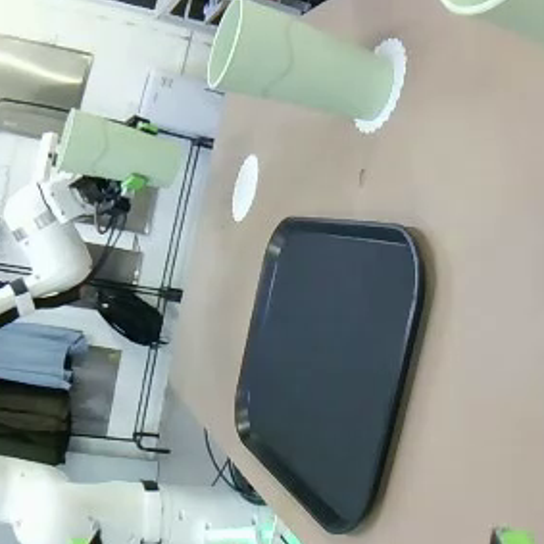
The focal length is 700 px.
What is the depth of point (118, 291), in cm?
418.8
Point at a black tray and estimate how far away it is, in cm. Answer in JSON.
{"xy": [343, 285], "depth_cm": 64.3}
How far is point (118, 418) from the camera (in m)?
4.496
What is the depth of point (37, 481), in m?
0.963
